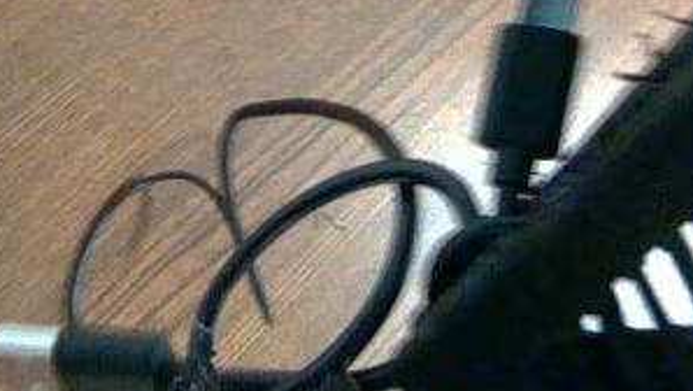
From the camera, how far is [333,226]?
345mm

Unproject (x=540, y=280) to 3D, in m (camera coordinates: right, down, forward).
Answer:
(0.020, 0.009, 0.082)

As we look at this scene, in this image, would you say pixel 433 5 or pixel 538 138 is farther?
pixel 433 5

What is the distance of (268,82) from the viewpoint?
343mm

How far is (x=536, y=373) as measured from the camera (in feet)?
0.28

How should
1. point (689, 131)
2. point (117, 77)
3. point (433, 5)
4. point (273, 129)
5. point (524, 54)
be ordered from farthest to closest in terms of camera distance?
1. point (433, 5)
2. point (273, 129)
3. point (117, 77)
4. point (524, 54)
5. point (689, 131)

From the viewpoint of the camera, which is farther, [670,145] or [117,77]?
[117,77]

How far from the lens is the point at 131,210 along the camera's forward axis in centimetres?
31.2

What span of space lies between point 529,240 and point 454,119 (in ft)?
0.98

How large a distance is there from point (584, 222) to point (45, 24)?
28.6cm

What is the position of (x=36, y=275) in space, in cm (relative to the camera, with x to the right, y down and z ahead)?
(-12.4, 3.2, 29.4)

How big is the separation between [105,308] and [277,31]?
0.15m

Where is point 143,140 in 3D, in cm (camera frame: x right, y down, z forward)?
(-8.7, -2.4, 31.8)

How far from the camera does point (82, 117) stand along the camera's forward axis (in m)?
0.31

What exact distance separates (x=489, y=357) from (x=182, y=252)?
24.7cm

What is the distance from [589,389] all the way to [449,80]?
30.6cm

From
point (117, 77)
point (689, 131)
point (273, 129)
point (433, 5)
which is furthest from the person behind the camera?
point (433, 5)

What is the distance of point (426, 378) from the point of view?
0.09 metres

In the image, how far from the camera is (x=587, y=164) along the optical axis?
0.08 m

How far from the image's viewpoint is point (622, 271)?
0.260 feet

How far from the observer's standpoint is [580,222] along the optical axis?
7.9 centimetres

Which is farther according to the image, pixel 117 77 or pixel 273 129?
pixel 273 129

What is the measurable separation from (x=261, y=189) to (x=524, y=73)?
249mm
